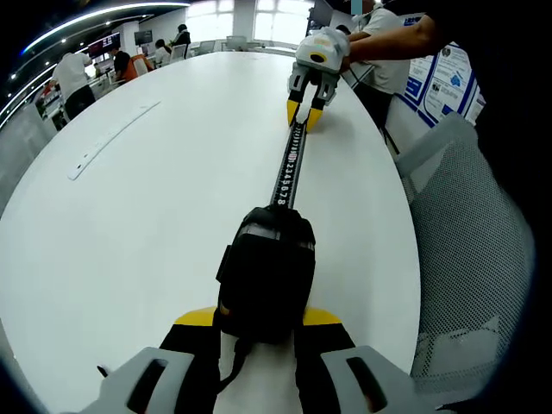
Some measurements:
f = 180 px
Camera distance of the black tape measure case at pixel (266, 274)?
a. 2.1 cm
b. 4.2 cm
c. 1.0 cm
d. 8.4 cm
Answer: d
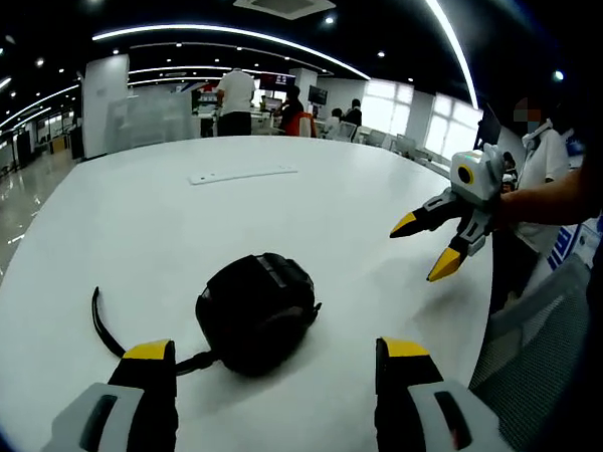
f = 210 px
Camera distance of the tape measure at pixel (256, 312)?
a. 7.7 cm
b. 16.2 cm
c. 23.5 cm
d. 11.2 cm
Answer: d
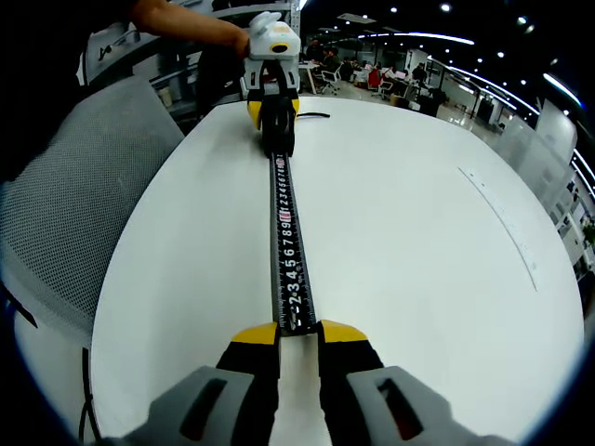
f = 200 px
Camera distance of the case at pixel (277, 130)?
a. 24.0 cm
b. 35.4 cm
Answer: a
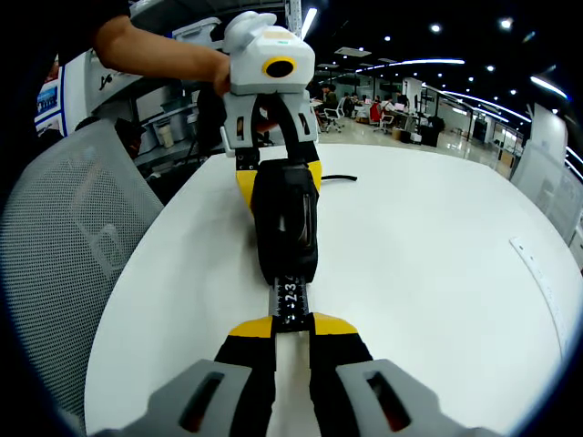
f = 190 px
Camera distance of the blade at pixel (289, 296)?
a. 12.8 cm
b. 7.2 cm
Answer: a
